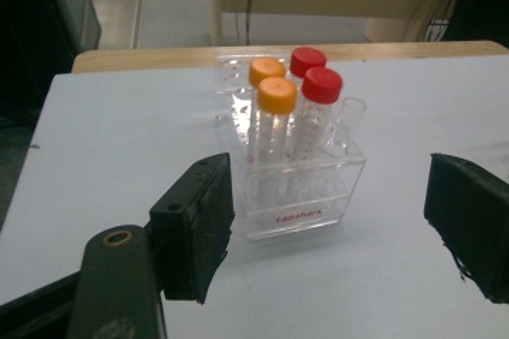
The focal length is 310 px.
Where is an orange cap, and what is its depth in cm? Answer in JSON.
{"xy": [276, 95], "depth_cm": 15.5}
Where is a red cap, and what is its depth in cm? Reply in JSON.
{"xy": [321, 85], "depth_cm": 15.8}
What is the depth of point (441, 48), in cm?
59.9
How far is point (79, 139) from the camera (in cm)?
27.8
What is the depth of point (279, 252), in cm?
22.5
